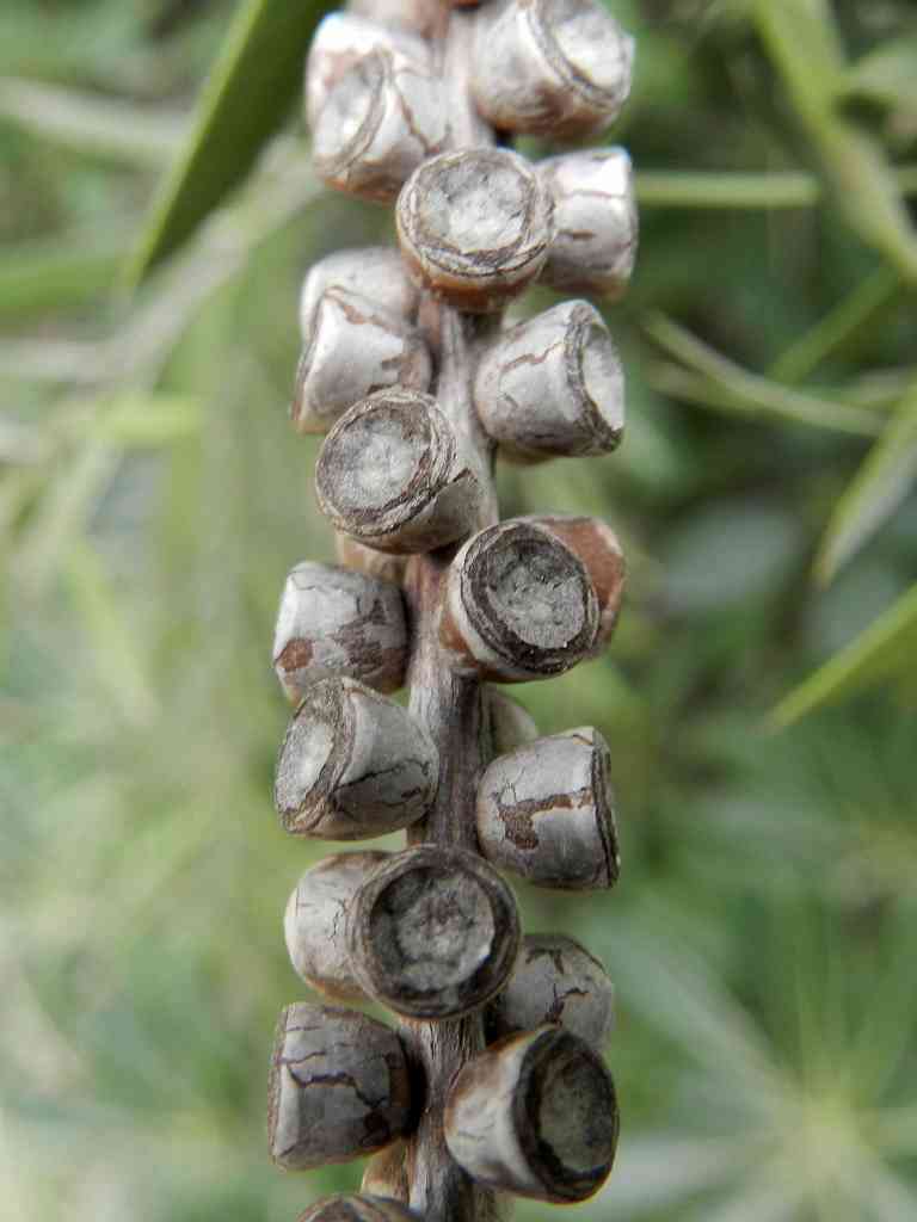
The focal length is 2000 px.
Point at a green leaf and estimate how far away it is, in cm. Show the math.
Pixel: (742, 384)
Edge pixels: (644, 325), (875, 433)
Apparent span = √((875 − 644)² + (433 − 325)²) = 255 px
Physical span ≈ 1.4 cm
Distance from the camera = focal length × physical span ÷ apparent span = 2000 × 1.4 ÷ 255 = 11.0 cm
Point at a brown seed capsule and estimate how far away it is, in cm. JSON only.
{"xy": [434, 932], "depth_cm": 6.8}
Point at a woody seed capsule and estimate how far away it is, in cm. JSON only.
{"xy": [535, 1117], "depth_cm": 6.7}
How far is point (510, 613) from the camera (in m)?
0.071
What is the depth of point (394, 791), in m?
0.071
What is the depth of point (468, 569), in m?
0.071
